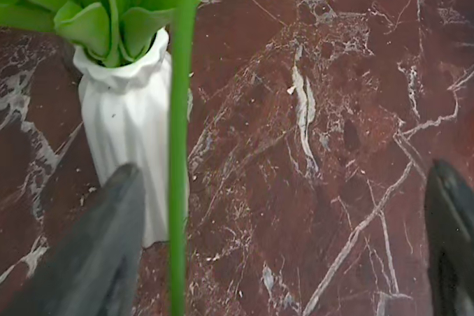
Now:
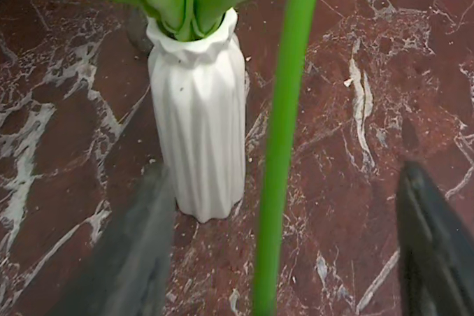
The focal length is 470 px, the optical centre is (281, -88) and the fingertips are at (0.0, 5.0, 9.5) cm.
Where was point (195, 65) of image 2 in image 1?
[126, 90]
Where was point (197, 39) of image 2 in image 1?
[126, 64]
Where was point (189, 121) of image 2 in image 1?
[123, 148]
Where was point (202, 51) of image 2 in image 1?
[132, 76]
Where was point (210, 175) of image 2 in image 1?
[150, 198]
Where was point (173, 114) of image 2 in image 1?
[107, 141]
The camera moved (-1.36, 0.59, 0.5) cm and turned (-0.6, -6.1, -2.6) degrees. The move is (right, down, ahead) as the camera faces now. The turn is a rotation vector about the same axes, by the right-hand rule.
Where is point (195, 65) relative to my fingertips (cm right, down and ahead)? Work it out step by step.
Same point in image 1: (126, 90)
Lens distortion: small
Without the rotation = (126, 90) rotated by (0.6, 6.1, 2.6) degrees = (173, 73)
Parallax in x = 173 - 195 = -22 px
Pixels from centre = 173 - 281 = -108 px
Depth = (focal length · move right - pixels from centre · move ahead) / parallax = (470 · (-1.36) - (-108) · 0.5) / (-22) = (-639.2 - (-54)) / (-22) = -585.2 / (-22) = 26.6 cm
Right of the camera ≈ -4.9 cm
Down from the camera ≈ 8.1 cm
Offset = (right, down, depth) - fingertips = (-4.9, 8.1, 26.6) - (0.0, 5.0, 9.5) = (-4.9, 3.1, 17.1) cm
Would the fingertips close on that exact spot? no
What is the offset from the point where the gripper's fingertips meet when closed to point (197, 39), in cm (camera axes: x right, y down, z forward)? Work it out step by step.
Same point in image 1: (126, 64)
Lens distortion: small
Without the rotation = (126, 64) rotated by (0.6, 6.1, 2.6) degrees = (174, 48)
Parallax in x = 174 - 197 = -23 px
Pixels from centre = 174 - 281 = -107 px
Depth = (focal length · move right - pixels from centre · move ahead) / parallax = (470 · (-1.36) - (-107) · 0.5) / (-23) = (-639.2 - (-53.5)) / (-23) = -585.7 / (-23) = 25.5 cm
Right of the camera ≈ -4.6 cm
Down from the camera ≈ 6.4 cm
Offset = (right, down, depth) - fingertips = (-4.6, 6.4, 25.5) - (0.0, 5.0, 9.5) = (-4.6, 1.4, 16.0) cm
Would the fingertips close on that exact spot? no
